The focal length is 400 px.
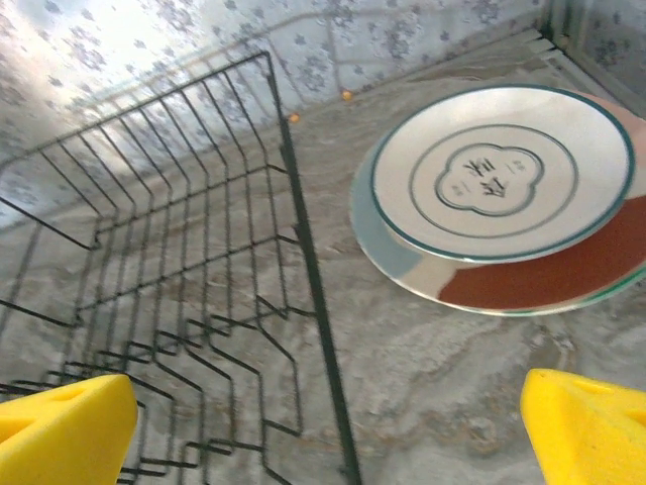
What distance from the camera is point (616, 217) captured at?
28.3cm

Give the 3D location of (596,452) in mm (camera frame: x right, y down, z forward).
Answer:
(49, 38, 70)

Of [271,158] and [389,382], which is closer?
[389,382]

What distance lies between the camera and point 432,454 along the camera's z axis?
256 mm

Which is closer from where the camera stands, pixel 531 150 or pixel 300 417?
pixel 300 417

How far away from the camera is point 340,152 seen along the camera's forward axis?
457 millimetres

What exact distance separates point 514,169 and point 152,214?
417 millimetres

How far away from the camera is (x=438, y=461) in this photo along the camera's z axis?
0.25 metres

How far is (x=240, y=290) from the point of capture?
0.39 meters

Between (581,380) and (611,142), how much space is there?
0.29 m

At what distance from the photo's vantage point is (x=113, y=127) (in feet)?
1.72

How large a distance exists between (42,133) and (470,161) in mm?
532

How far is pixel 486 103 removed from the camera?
0.38 meters

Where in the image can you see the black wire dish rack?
[203,254]

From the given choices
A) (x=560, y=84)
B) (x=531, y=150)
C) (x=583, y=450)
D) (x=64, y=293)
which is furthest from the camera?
(x=64, y=293)

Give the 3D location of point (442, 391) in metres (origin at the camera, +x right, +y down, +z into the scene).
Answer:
(0.083, 0.104, 0.275)

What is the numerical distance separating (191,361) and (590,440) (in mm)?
338

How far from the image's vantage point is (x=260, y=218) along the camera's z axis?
434 millimetres
